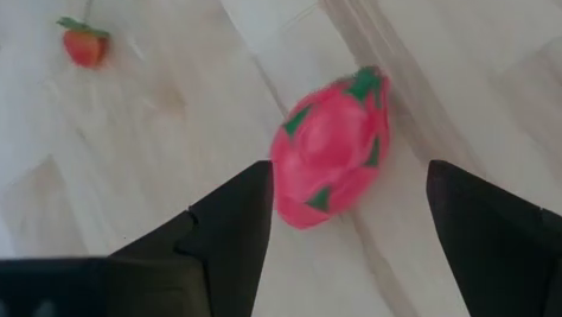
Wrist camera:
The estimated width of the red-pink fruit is 0.048m.
